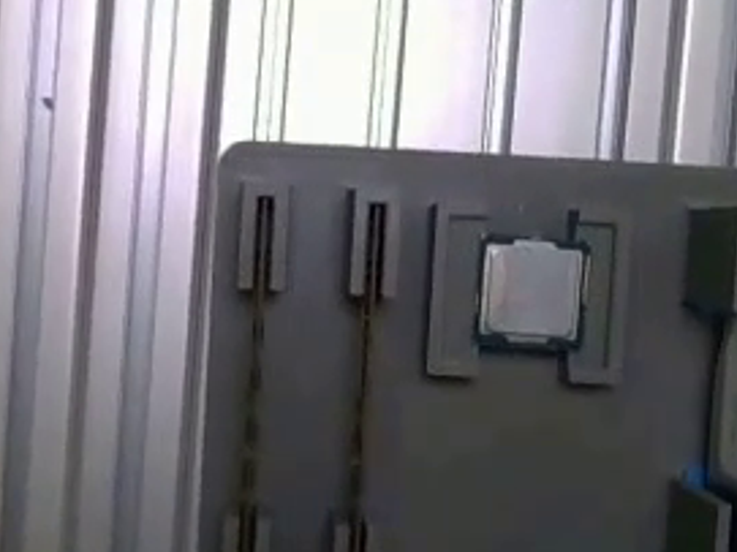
Q: Suppose the gripper picks items starting from the bottom of the frame and working up. Which of the processor chip @ 531,292 or the ram does it pick second?
A: The processor chip
Q: When a scanner sweeps this picture from top to bottom, does it reach the processor chip @ 531,292 earlier than the ram?
A: Yes
Q: If the ram and the processor chip @ 531,292 were packed in a box in reverse order from how the photo shows them, which side would the processor chip @ 531,292 be on, right or left?
A: Left
Q: If the image is turned a quarter turn counterclockwise, does the processor chip @ 531,292 end up lower or higher than the ram?
A: Higher
Q: Suppose the grey parts holder @ 640,520 gets bumped leftward in the photo. Does that move it toward the centre?
A: Yes
